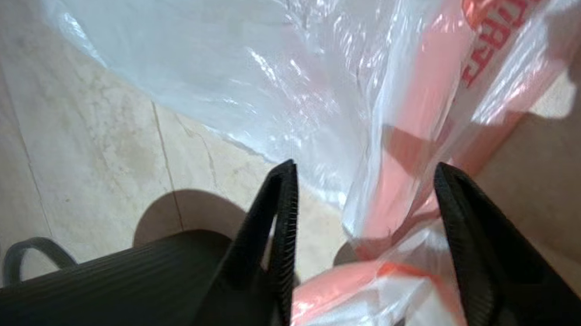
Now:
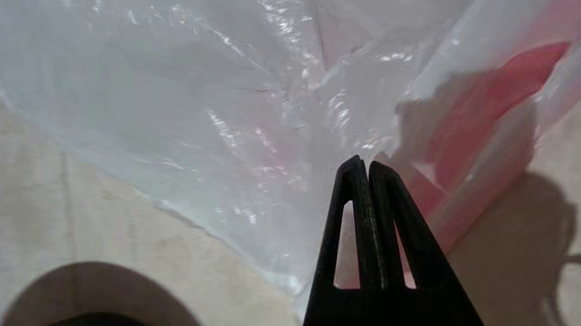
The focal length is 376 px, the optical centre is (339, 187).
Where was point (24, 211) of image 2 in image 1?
[134, 151]
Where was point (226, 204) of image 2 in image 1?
[277, 131]
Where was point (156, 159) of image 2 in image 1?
[217, 96]
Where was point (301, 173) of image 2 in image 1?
[336, 97]
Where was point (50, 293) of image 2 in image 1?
[161, 215]
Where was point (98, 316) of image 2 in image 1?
[195, 232]
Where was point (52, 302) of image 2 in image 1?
[164, 222]
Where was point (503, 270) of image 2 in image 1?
[542, 180]
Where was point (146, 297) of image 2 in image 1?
[229, 215]
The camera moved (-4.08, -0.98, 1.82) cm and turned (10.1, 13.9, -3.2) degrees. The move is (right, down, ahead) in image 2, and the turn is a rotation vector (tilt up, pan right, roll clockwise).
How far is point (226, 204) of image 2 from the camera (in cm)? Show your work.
In image 1: (277, 131)
Lens distortion: small
Corrected for the turn = (277, 131) rotated by (-10.1, -13.9, 3.2) degrees = (180, 190)
Parallax in x = 180 - 226 = -46 px
Pixels from centre = 180 - 339 = -159 px
Depth = (focal length × move right - pixels from centre × move ahead) / parallax = (376 × (-4.08) - (-159) × 1.82) / (-46) = (-1534.08 - (-289.38)) / (-46) = -1244.7 / (-46) = 27.1 cm
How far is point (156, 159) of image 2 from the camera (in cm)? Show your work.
In image 1: (217, 96)
Lens distortion: small
Corrected for the turn = (217, 96) rotated by (-10.1, -13.9, 3.2) degrees = (115, 148)
Parallax in x = 115 - 156 = -41 px
Pixels from centre = 115 - 339 = -224 px
Depth = (focal length × move right - pixels from centre × move ahead) / parallax = (376 × (-4.08) - (-224) × 1.82) / (-41) = (-1534.08 - (-407.68)) / (-41) = -1126.4 / (-41) = 27.5 cm
